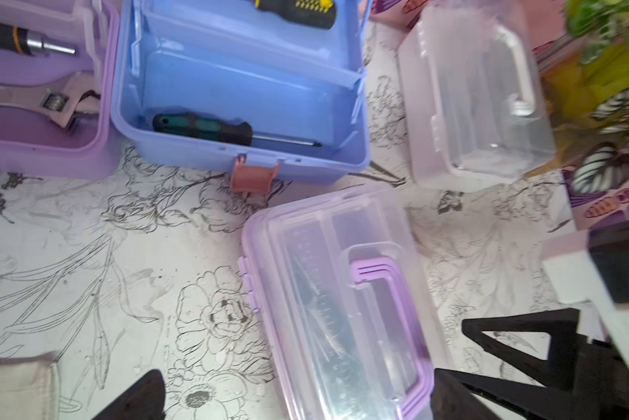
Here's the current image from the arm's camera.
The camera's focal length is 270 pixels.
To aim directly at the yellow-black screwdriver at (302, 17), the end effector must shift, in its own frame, up.
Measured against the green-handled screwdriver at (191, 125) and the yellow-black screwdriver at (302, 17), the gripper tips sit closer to the green-handled screwdriver.
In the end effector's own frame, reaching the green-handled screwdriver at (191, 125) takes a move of 0.121 m left, 0.056 m up and 0.251 m forward.
